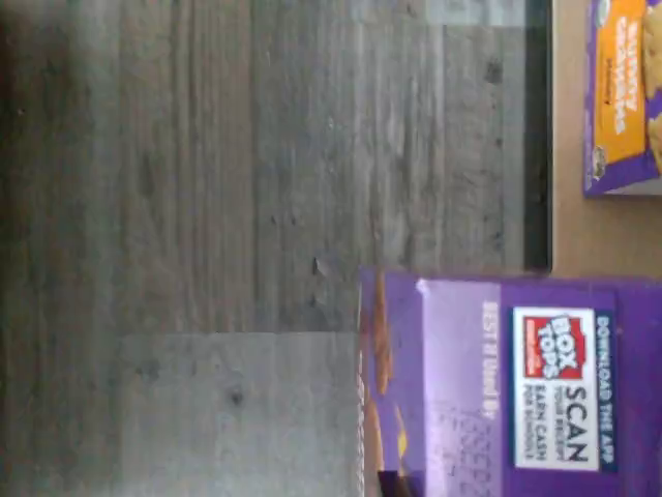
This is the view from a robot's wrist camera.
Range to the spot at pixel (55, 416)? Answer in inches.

~19.2 in

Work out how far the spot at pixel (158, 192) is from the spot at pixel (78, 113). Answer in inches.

~3.4 in

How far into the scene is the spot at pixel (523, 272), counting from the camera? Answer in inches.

~20.1 in

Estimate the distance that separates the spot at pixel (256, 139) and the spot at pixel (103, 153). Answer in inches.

~4.7 in

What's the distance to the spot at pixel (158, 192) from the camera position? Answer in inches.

~19.5 in

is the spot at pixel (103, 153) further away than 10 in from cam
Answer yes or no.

yes

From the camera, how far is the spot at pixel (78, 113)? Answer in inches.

~19.3 in

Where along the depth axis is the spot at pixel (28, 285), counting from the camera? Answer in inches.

~19.2 in

